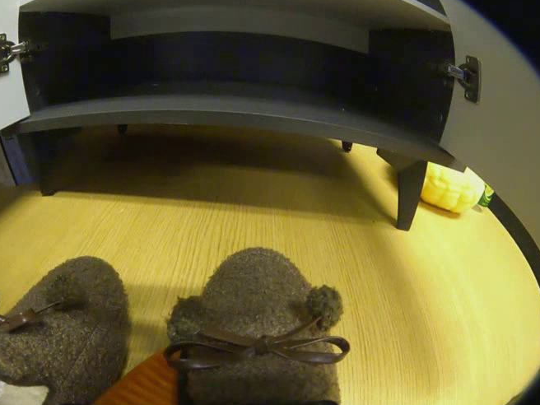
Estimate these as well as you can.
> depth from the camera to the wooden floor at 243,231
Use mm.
244 millimetres.
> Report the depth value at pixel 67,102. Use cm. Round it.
23 centimetres.
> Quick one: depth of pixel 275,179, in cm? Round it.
34 centimetres.
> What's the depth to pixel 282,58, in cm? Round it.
42 centimetres.
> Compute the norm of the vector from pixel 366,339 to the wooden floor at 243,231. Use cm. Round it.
15 centimetres.
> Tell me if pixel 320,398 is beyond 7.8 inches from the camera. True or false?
False.
